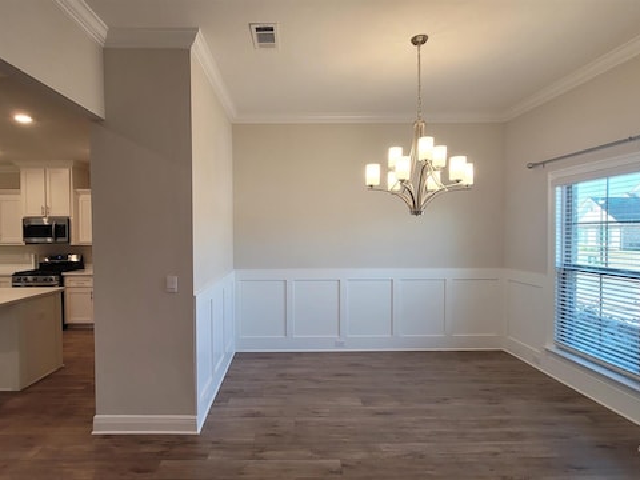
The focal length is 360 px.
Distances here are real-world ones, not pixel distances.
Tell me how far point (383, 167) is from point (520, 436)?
9.73 ft

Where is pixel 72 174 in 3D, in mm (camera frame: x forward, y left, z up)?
(5354, 3914, 1043)

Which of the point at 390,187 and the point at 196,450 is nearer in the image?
the point at 196,450

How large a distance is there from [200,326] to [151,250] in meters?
0.70

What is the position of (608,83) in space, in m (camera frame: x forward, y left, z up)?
(3.29, -2.41, 1.32)

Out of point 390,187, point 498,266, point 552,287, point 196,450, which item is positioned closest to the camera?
point 196,450

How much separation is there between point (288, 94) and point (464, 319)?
3.41m

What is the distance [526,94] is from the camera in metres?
4.02

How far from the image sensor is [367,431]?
2.74m

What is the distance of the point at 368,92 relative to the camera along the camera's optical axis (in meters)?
3.78

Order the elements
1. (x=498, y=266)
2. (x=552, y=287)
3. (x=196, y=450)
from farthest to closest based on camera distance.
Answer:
(x=498, y=266)
(x=552, y=287)
(x=196, y=450)

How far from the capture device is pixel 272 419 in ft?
9.29

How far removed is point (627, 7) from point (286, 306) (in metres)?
3.85

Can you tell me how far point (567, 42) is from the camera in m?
2.95

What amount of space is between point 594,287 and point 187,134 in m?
3.77

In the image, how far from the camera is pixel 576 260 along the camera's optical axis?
3721mm

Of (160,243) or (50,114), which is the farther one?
(50,114)

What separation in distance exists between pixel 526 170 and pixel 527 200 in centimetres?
35

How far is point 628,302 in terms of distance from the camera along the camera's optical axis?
3.20m

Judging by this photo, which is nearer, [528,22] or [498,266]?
[528,22]

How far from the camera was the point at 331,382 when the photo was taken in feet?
11.8

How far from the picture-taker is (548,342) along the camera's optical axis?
4001mm

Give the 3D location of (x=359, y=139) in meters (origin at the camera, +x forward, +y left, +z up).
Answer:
(4.47, -0.46, 1.23)
